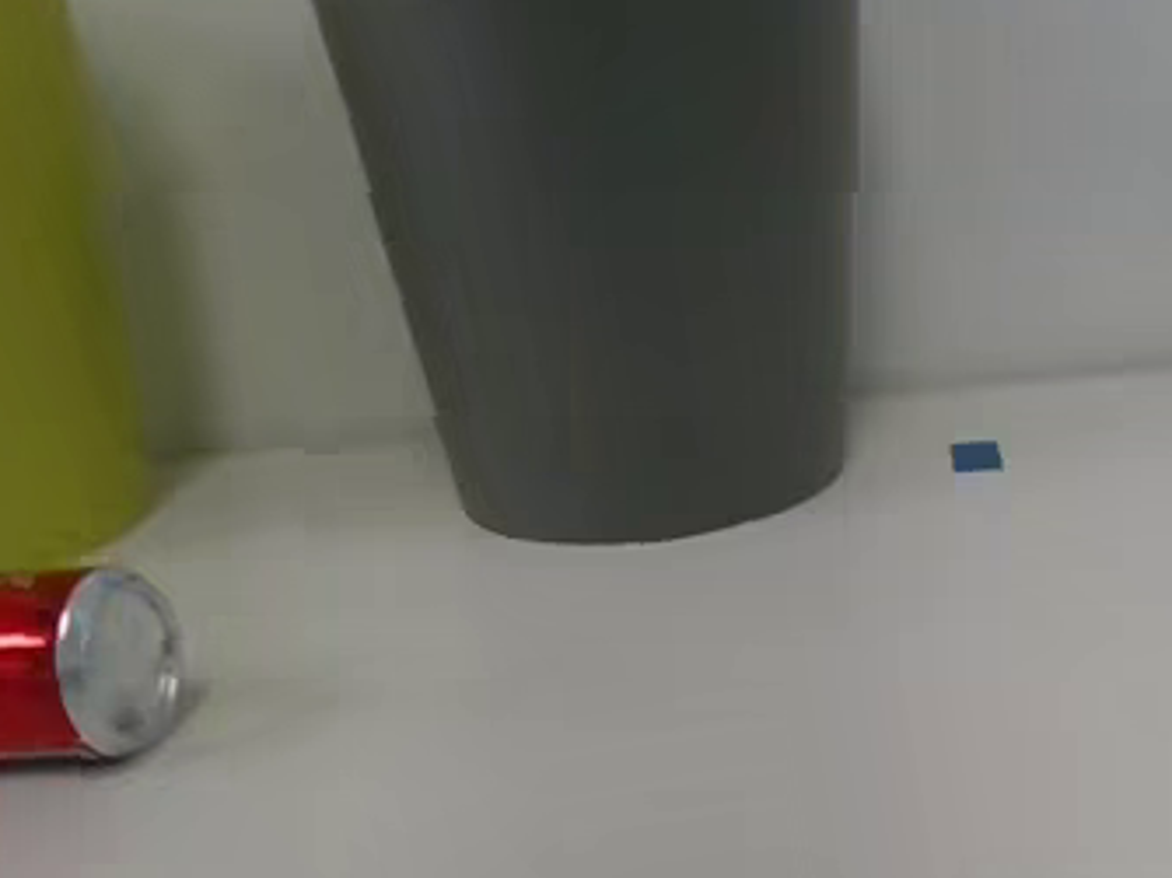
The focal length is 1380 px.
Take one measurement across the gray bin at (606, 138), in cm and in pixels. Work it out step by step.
True size ≈ 16.8 cm
Edges: (374, 199), (854, 149)
Size in pixels = sqrt((854 - 374)^2 + (199 - 149)^2) = 483 px
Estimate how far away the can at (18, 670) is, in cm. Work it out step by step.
True size ≈ 4.9 cm
Edges: (14, 575), (22, 757)
Size in pixels = sqrt((22 - 14)^2 + (757 - 575)^2) = 182 px
Distance from the camera = focal length * true size / size in pixels = 1380 * 4.9 / 182 = 37.2 cm
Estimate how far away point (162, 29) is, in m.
0.59
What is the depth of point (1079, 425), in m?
0.56
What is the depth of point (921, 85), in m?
0.58
